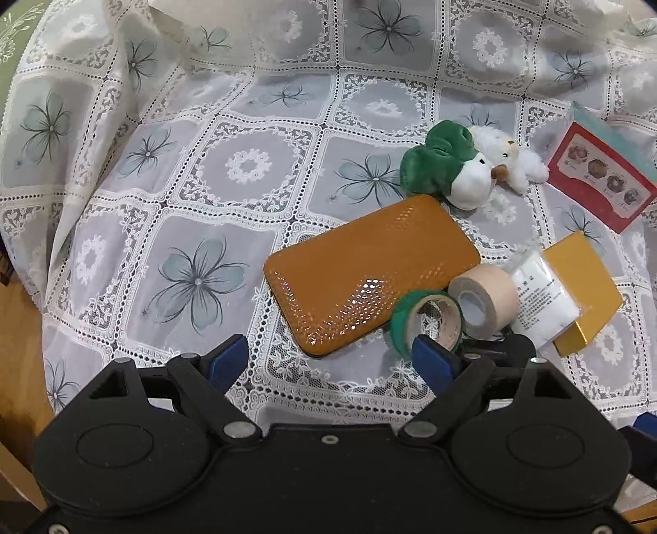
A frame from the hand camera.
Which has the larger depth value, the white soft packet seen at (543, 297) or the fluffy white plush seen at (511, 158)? The fluffy white plush.
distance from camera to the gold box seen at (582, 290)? 7.2 inches.
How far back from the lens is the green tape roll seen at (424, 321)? 8.2 inches.
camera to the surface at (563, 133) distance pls 9.4 inches.
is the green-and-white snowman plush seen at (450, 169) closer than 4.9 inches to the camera No.
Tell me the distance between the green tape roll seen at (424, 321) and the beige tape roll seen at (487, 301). 2.0 inches.
